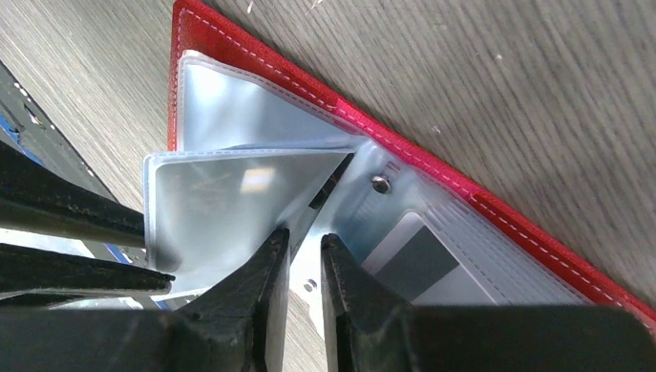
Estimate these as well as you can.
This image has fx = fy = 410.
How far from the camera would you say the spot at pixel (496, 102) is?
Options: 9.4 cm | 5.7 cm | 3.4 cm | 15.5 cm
9.4 cm
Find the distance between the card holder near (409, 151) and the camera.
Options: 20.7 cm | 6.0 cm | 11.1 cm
11.1 cm
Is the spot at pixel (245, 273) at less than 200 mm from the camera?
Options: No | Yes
Yes
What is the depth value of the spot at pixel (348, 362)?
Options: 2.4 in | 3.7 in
2.4 in
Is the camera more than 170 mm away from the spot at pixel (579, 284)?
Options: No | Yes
No
